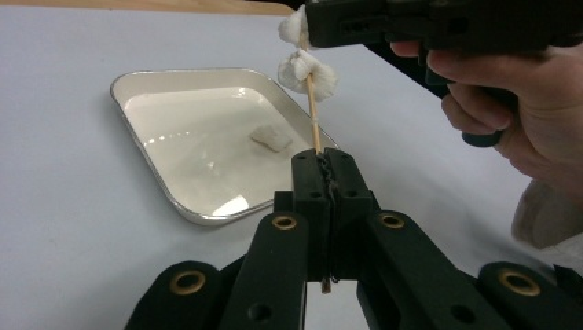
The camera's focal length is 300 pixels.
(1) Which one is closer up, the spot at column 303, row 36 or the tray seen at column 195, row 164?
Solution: The spot at column 303, row 36
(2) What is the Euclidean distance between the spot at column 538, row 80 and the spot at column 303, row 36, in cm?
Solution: ~11.7 centimetres
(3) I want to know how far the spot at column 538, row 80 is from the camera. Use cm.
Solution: ~14.0 centimetres
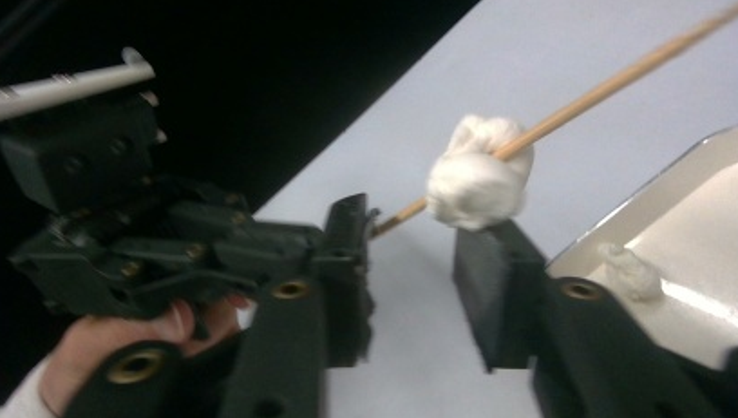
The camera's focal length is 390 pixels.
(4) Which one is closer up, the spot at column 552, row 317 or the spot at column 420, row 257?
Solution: The spot at column 552, row 317
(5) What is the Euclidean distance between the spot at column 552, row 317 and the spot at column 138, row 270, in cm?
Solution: ~13.1 centimetres
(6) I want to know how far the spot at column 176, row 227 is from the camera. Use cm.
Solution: ~16.6 centimetres
